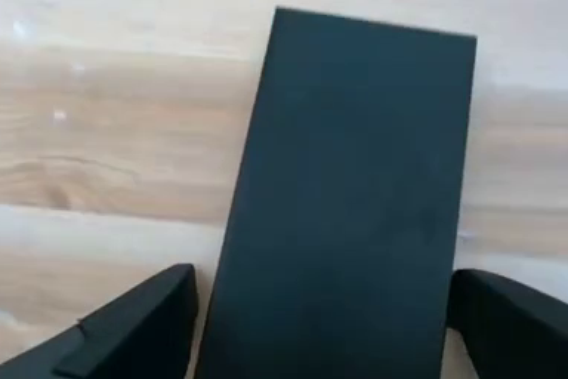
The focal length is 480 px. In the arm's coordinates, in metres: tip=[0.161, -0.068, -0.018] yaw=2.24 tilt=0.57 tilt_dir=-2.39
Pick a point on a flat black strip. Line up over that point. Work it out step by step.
Flat black strip: pixel (327, 234)
Spot straight below the gripper: (340, 285)
Offset right in the image ≈ -0.004 m
Offset up in the image ≈ 0.010 m
Image right, in the arm's axes = (cos(yaw), sin(yaw)) = (cos(2.24), sin(2.24)) = (-0.620, 0.784)
Image up, in the arm's axes = (-sin(yaw), cos(yaw)) = (-0.784, -0.620)
Move = offset right × image right + offset up × image up = -0.004 × (-0.620, 0.784) + 0.010 × (-0.784, -0.620) = (-0.005, -0.009) m
Goal = tip + move = (0.161, -0.068) + (-0.005, -0.009) = (0.156, -0.077) m
Distance to move = √((-0.005)² + (-0.009)²) = 0.010 m
Lined up already (within 0.02 m)? 0.010 < 0.02, so yes
